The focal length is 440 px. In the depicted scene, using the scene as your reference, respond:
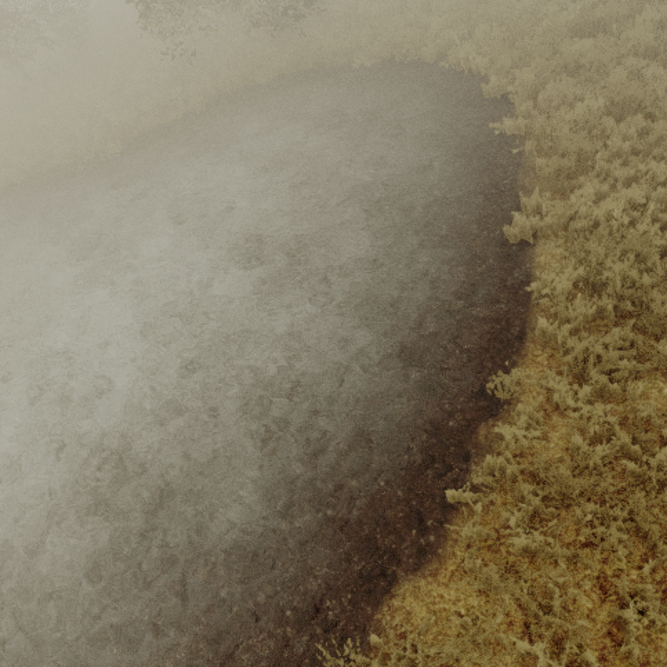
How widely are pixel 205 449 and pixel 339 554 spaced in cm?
262

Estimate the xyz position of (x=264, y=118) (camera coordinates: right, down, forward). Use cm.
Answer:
(-192, -615, 1343)

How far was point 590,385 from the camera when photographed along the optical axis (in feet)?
16.3

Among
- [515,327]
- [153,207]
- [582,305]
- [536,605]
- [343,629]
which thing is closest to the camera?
[536,605]

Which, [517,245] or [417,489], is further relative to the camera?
[517,245]

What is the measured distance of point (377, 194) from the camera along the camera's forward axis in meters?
9.15

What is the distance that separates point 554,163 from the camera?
6.99 meters

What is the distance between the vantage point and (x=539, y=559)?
13.3ft

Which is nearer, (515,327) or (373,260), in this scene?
(515,327)

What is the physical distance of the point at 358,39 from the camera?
14163 millimetres

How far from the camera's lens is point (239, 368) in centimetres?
724

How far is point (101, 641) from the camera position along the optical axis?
5.05m

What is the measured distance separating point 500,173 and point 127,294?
25.9 feet

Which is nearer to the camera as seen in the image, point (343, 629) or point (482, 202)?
point (343, 629)

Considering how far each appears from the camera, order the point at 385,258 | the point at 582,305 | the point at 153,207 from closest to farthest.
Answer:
the point at 582,305 → the point at 385,258 → the point at 153,207

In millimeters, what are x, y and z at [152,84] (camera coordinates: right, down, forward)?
(-6649, -9186, 17765)

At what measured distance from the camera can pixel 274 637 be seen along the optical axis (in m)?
4.43

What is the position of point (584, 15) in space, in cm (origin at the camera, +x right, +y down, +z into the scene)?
(559, -697, 994)

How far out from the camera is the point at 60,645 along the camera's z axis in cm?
518

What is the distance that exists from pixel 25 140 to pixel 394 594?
20341mm

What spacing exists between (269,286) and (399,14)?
10957 millimetres

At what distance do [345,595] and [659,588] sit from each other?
295 cm

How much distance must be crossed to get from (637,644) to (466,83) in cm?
1146
